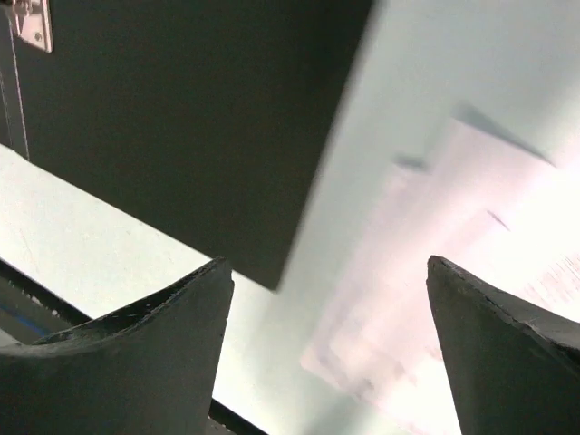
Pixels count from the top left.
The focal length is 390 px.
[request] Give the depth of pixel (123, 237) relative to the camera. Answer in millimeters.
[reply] Around 345 millimeters.
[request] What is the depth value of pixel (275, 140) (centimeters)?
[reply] That's 23.3 centimeters.
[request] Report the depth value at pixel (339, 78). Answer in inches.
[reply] Estimated at 7.8 inches.
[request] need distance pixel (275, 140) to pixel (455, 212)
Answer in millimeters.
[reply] Approximately 111 millimeters.
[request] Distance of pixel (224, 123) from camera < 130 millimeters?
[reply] no
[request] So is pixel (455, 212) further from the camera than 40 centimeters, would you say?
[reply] no
